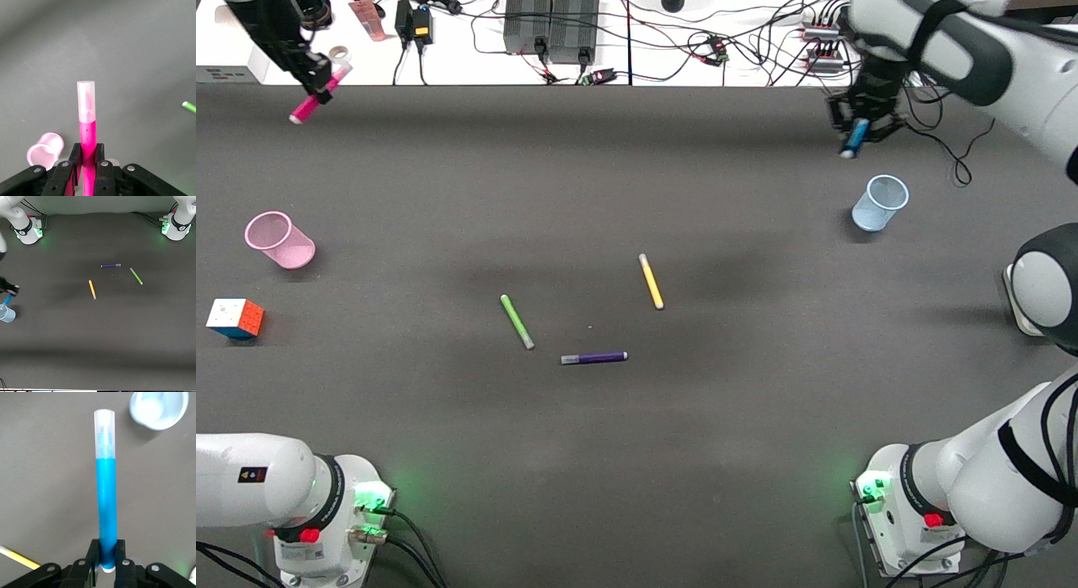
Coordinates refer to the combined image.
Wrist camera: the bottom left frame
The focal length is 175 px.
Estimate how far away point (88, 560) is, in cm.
12.4
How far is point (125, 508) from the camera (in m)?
0.488
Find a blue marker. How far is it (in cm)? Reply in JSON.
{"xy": [106, 503], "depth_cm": 13.6}
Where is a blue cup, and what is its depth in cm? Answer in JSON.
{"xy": [160, 405], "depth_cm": 38.7}
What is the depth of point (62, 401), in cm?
37.0
